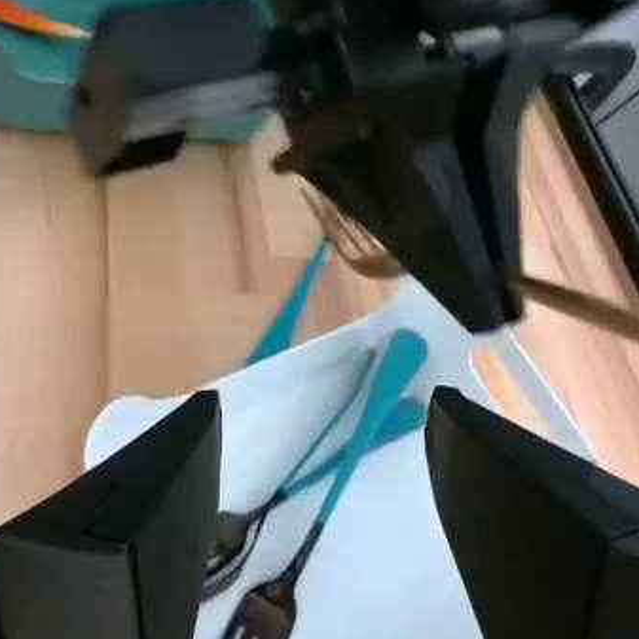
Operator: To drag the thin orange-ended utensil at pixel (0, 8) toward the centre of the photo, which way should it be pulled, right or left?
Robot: right
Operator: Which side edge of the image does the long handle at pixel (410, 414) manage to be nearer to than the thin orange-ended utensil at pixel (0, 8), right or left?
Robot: right
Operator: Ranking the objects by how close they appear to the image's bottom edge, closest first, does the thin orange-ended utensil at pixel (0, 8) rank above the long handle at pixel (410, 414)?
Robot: no
